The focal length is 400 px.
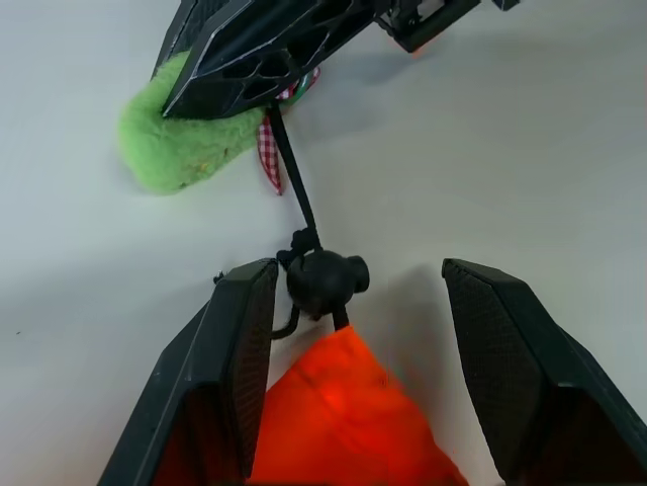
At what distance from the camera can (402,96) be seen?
0.470ft

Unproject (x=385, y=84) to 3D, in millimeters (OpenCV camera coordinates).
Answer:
(23, -58, 146)

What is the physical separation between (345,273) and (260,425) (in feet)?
0.127

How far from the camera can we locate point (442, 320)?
10.5cm

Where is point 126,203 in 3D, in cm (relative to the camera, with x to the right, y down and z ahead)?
(-6.1, -1.3, 12.5)

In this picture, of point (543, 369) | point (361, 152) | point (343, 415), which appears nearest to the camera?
point (543, 369)

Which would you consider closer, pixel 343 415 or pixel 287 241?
pixel 343 415

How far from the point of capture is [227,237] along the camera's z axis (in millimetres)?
119

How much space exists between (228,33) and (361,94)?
6.0 centimetres

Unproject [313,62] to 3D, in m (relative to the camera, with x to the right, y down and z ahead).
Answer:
(-0.002, -0.049, 0.108)

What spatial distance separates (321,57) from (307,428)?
0.303 ft

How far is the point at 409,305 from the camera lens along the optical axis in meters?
0.108

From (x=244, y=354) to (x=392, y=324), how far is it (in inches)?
1.89

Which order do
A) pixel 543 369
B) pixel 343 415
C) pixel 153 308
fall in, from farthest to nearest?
pixel 153 308, pixel 343 415, pixel 543 369

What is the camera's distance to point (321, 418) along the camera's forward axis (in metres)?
0.084

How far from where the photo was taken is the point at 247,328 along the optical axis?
0.241ft

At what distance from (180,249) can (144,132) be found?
0.034 metres

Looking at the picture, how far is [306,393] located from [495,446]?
38 mm

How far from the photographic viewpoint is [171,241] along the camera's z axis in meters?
0.119

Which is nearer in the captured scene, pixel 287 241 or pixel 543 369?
pixel 543 369

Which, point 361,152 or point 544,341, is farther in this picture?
point 361,152

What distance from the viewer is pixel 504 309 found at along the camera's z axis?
7.2 cm

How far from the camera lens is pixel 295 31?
97mm
